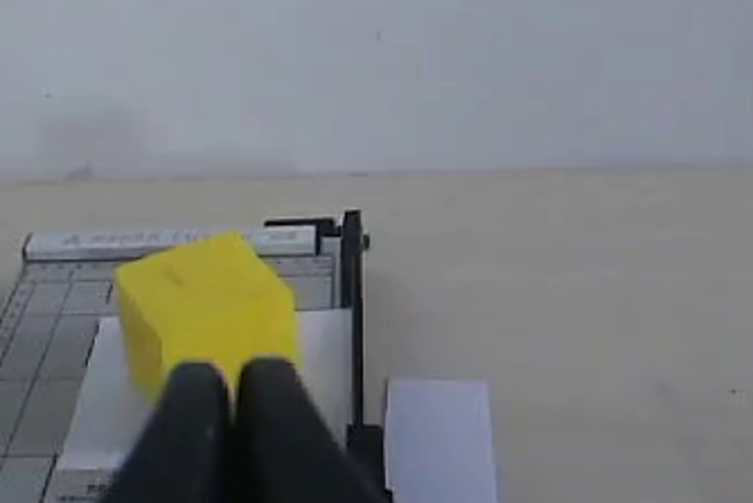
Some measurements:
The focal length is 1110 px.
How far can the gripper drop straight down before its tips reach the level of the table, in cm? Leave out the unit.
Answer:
27.7
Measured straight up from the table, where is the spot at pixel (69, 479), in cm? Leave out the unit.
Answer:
3.8
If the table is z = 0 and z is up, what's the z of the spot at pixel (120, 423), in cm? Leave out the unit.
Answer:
3.8
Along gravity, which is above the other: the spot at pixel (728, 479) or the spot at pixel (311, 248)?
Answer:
spot at pixel (311, 248)
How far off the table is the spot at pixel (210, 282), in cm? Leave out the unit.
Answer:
9.8
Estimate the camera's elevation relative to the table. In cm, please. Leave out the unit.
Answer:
35.8
